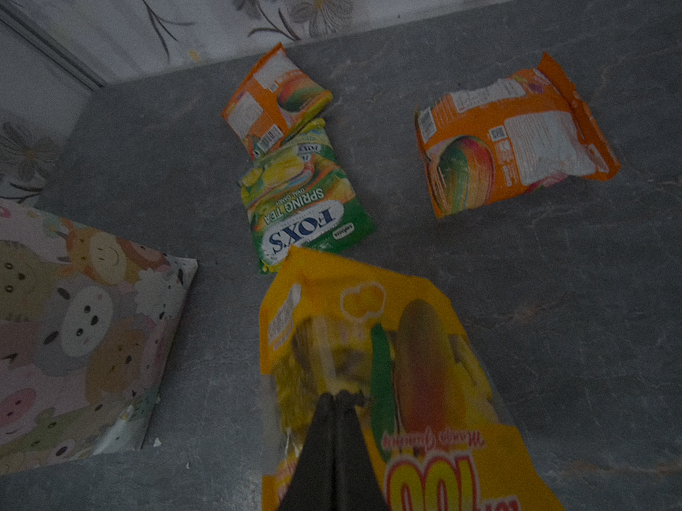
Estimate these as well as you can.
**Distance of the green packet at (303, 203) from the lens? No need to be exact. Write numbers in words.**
thirty-one centimetres

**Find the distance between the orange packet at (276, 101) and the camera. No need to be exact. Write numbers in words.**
thirty-seven centimetres

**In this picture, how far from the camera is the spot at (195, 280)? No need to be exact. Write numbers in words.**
thirty-seven centimetres

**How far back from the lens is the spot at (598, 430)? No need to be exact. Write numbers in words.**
twenty-one centimetres

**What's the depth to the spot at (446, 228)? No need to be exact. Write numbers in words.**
twenty-eight centimetres

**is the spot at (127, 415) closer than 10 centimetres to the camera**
no

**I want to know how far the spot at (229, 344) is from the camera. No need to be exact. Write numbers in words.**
thirty-two centimetres

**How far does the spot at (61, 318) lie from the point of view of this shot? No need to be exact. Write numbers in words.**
twenty-one centimetres

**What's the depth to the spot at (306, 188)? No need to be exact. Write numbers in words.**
thirty-one centimetres

